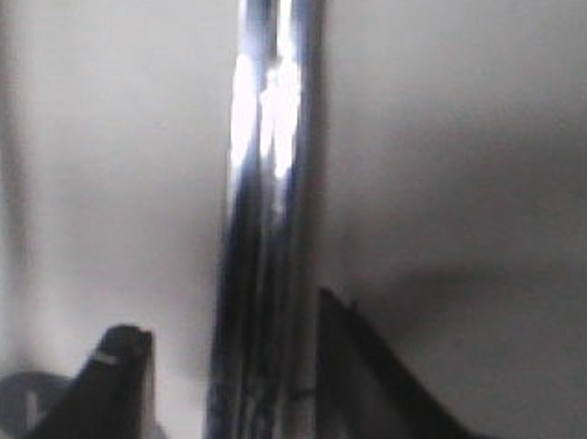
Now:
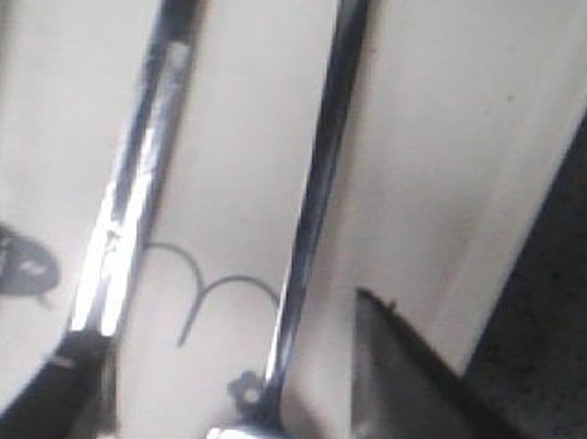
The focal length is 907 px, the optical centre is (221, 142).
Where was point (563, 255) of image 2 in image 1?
out of view
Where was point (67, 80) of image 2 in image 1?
[117, 145]
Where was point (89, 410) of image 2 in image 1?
on the gripper
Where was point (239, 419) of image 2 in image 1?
out of view
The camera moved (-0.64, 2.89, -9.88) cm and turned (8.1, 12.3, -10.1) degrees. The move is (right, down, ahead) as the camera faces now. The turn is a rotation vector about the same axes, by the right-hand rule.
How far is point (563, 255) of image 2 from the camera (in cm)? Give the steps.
Same point in image 1: out of view, so can't triangulate
Depth ≈ 21.5 cm
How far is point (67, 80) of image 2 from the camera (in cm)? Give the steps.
Same point in image 1: (117, 145)
Lens distortion: small
With the camera's turn undone = (117, 145) rotated by (-8.1, -12.3, 10.1) degrees = (-100, 240)
Shift in x = -100 - 67 = -167 px
Pixels from centre = -100 - 221 = -321 px
Depth = (focal length * move right - pixels from centre * move ahead) / shift = (907 * (-0.64) - (-321) * (-9.88)) / (-167) = (-580.48 - 3171.48) / (-167) = -3751.96 / (-167) = 22.5 cm
